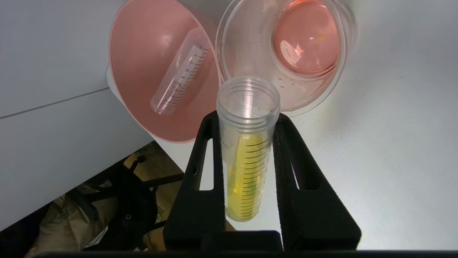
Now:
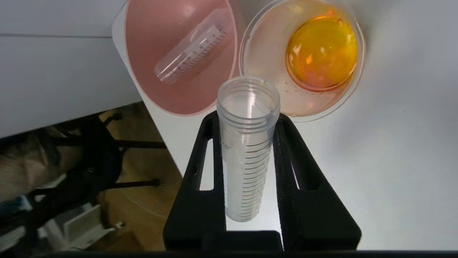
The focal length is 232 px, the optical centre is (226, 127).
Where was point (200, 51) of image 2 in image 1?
[188, 74]
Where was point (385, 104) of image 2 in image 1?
[393, 68]
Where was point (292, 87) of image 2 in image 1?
[289, 81]
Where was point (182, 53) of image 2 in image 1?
[172, 81]
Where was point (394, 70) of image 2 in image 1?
[390, 30]
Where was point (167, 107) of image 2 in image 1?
[171, 138]
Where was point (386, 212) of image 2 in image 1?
[436, 185]
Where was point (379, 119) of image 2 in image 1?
[392, 86]
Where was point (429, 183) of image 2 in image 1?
out of view
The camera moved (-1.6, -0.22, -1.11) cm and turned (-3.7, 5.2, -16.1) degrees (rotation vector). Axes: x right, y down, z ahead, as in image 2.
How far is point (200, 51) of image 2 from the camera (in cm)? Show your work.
Match in image 1: (188, 74)
Lens distortion: small
Corrected for the turn = (188, 74) rotated by (3.7, -5.2, 16.1) degrees = (184, 45)
Shift in x = 184 - 200 = -16 px
Pixels from centre = 184 - 226 = -42 px
Depth = (focal length * move right - pixels from centre * move ahead) / shift = (232 * (-1.6) - (-42) * (-1.11)) / (-16) = (-371.2 - 46.62) / (-16) = -417.82 / (-16) = 26.1 cm
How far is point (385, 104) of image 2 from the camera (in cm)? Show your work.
Match in image 1: (393, 68)
Lens distortion: small
Corrected for the turn = (393, 68) rotated by (3.7, -5.2, 16.1) degrees = (376, 100)
Shift in x = 376 - 385 = -9 px, too small to triangulate
Depth by eye: about 21.9 cm
